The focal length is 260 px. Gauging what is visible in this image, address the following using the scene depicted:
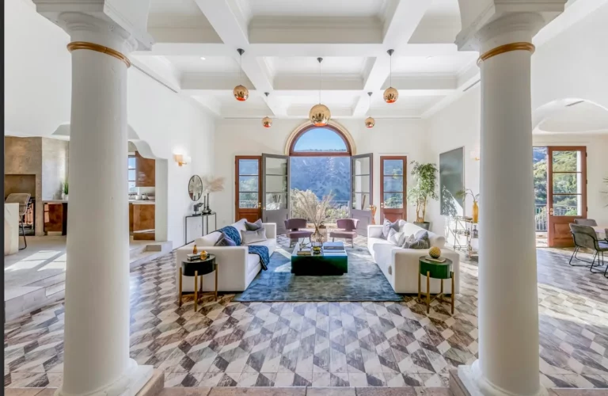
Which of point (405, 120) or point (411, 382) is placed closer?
point (411, 382)

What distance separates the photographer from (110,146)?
157 cm

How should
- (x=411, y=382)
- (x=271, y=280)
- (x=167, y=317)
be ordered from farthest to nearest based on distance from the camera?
(x=271, y=280) → (x=167, y=317) → (x=411, y=382)

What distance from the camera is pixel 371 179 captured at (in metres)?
8.01

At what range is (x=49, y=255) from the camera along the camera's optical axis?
4711 mm

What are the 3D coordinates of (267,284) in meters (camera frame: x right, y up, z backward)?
(-0.56, -1.32, -3.94)

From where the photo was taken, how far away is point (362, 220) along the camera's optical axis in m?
7.85

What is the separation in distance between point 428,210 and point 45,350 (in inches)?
331

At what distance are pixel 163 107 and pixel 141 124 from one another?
2.92ft

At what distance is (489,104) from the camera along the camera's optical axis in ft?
5.28

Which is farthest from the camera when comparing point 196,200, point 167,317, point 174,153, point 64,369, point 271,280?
point 196,200

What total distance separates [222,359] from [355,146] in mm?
7166

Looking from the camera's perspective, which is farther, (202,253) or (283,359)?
(202,253)

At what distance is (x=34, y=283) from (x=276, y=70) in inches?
210

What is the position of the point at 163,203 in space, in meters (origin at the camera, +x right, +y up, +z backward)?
(-3.10, -0.13, -5.70)

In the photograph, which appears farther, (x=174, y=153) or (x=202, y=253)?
(x=174, y=153)

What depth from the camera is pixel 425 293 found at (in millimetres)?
3525

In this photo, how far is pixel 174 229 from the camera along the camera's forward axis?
6008 mm

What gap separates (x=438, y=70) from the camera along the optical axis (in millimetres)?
5539

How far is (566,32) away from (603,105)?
1.24 meters

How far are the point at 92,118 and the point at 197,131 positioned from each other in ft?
19.8

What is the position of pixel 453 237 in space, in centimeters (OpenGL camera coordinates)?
(380, -100, -659)

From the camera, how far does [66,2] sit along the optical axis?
4.70ft
